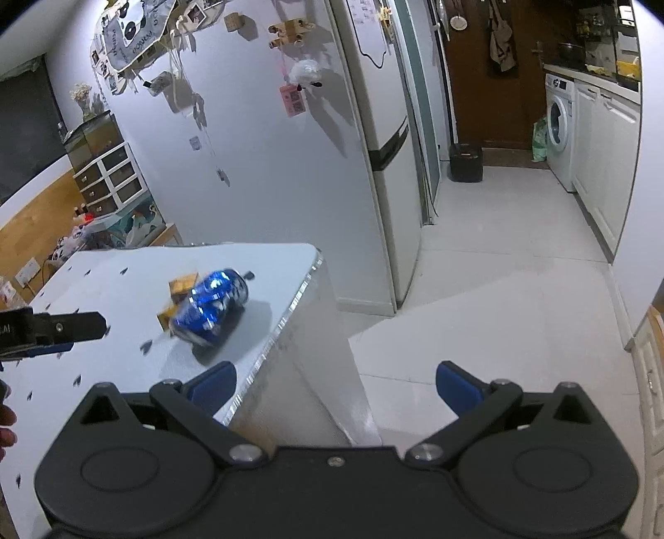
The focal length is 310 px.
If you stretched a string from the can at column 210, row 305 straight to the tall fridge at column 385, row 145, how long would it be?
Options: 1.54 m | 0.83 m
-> 0.83 m
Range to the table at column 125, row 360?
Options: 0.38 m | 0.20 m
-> 0.38 m
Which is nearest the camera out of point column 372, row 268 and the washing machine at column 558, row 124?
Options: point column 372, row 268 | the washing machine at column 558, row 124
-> point column 372, row 268
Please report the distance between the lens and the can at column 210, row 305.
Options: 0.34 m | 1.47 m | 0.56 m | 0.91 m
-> 0.34 m
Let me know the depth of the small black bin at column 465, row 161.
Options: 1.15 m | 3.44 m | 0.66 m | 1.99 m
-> 1.99 m
